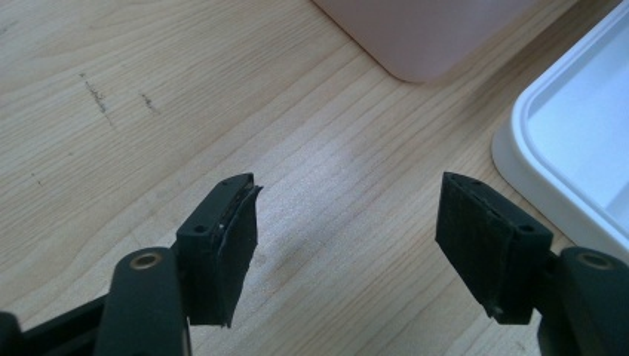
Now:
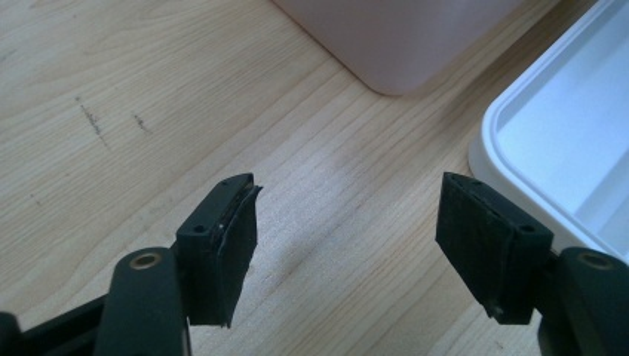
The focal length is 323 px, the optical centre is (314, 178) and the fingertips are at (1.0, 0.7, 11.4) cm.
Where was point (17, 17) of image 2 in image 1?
out of view
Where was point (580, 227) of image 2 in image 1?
[610, 221]
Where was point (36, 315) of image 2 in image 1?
[36, 299]
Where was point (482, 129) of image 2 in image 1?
[512, 119]
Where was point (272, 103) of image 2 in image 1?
[287, 86]
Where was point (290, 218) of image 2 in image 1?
[304, 207]
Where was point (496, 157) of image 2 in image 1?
[525, 148]
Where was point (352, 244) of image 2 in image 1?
[369, 235]
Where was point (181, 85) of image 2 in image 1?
[192, 64]
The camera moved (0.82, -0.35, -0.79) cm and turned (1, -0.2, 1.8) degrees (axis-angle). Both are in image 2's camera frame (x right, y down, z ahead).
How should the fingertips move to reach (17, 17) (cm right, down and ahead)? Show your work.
In image 1: out of view, so can't triangulate
Depth by eye: about 20.1 cm
Right of the camera = (x - centre x) * depth / focal length = (17 - 314) * 20.1 / 323 = -18.5 cm
Down from the camera = (y - centre y) * depth / focal length = (17 - 178) * 20.1 / 323 = -10.0 cm
Offset = (right, down, depth) - fingertips = (-18.5, -10.0, 20.1) - (1.0, 0.7, 11.4) = (-19.5, -10.7, 8.7) cm
Between the fingers? no
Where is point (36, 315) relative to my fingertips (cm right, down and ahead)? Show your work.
In image 1: (36, 299)
Lens distortion: small
With the camera's turn undone = (36, 299) rotated by (-1, 0.2, -1.8) degrees = (40, 314)
Shift in x = 40 - 36 = 4 px, too small to triangulate
Depth by eye: about 14.6 cm
Right of the camera: about -12.7 cm
Down from the camera: about 6.3 cm
Offset = (right, down, depth) - fingertips = (-12.7, 6.3, 14.6) - (1.0, 0.7, 11.4) = (-13.7, 5.6, 3.2) cm
Between the fingers? no
